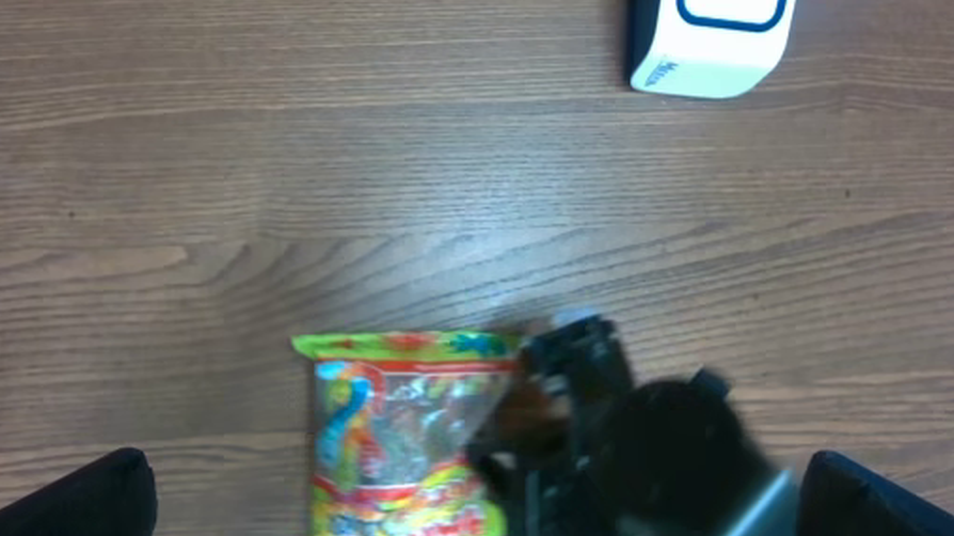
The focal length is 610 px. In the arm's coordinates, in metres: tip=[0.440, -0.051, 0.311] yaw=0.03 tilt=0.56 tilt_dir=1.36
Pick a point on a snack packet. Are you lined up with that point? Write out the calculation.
Snack packet: pixel (413, 386)
Where the gripper would land: (397, 359)
Error right in the picture ≈ 0.011 m
Error up in the picture ≈ -0.016 m
Picture right, in the arm's axes = (cos(yaw), sin(yaw)) = (cos(0.03), sin(0.03)) = (1.000, 0.030)
Picture up, in the arm's axes = (-sin(yaw), cos(yaw)) = (-0.030, 1.000)
Move = error right * picture right + error up * picture up = 0.011 * (1.000, 0.030) + (-0.016) * (-0.030, 1.000) = (0.011, -0.016) m
Target = tip + move = (0.440, -0.051) + (0.011, -0.016) = (0.451, -0.067) m
Distance to move = sqrt(0.011^2 + (-0.016)^2) = 0.019 m
Lined up (within 0.02 m)? 0.019 < 0.02, so yes
